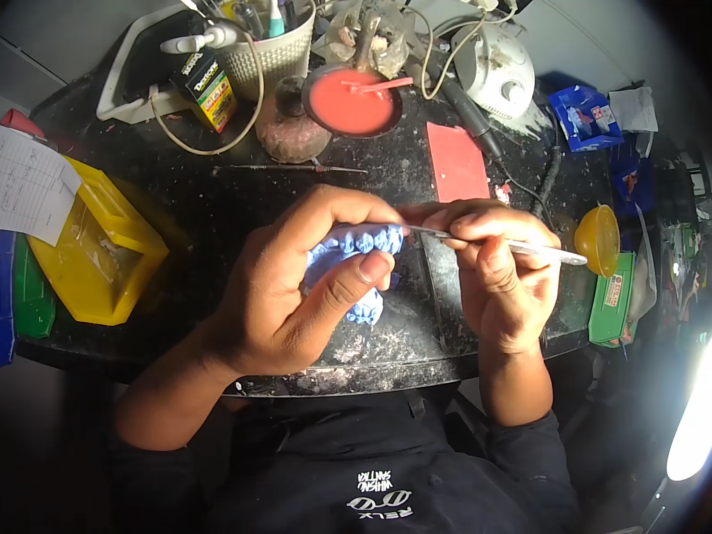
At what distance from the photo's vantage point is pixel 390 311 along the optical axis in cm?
28.8

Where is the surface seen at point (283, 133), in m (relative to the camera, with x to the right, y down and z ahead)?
(-0.061, -0.119, 0.216)

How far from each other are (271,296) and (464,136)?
308 millimetres

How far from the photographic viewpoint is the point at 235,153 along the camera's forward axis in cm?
25.2

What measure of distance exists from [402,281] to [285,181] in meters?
0.161

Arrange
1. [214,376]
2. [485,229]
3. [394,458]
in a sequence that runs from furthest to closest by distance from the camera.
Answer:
[394,458] → [214,376] → [485,229]

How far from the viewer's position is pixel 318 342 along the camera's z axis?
0.138 meters

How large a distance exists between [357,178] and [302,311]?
0.184 m

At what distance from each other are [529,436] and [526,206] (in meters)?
0.307

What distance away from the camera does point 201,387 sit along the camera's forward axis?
0.162 m

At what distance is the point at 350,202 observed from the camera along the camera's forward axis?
125 mm

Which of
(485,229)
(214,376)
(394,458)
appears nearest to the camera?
(485,229)

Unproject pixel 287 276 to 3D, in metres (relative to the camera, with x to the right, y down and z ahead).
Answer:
(-0.032, 0.004, 0.125)

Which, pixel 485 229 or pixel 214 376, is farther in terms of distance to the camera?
pixel 214 376

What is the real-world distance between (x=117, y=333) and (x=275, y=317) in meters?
0.258

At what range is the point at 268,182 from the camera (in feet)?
0.855

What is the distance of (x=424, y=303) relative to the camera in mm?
295

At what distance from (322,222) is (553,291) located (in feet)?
0.509

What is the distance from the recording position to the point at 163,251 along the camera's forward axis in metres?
0.218

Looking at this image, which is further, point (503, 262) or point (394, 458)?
point (394, 458)

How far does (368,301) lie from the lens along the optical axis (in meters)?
0.164

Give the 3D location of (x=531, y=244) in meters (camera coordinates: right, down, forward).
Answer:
(0.100, -0.014, 0.132)
